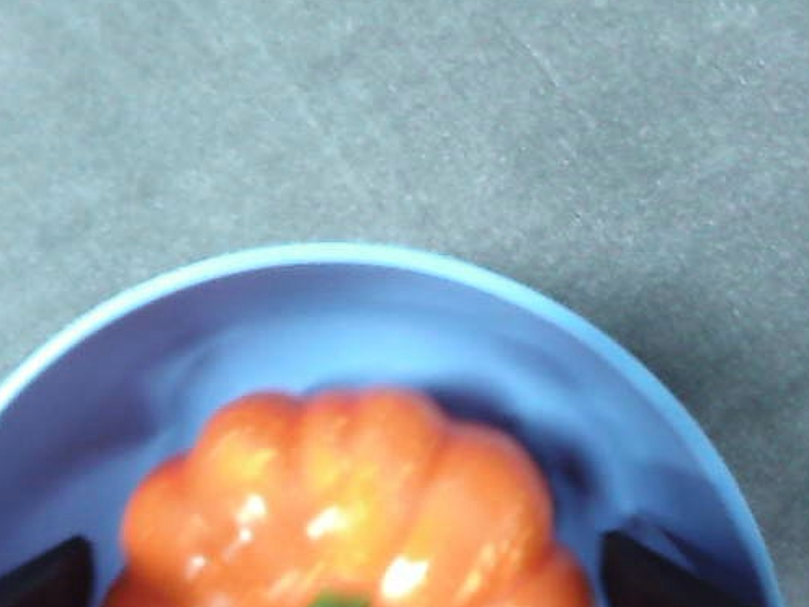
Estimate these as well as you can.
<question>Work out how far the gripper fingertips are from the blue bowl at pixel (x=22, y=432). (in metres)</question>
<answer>My estimate: 0.06 m.</answer>
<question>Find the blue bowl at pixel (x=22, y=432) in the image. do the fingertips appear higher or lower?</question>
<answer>The fingertips are lower in the image.</answer>
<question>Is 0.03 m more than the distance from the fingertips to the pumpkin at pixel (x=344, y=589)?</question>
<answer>Yes.</answer>
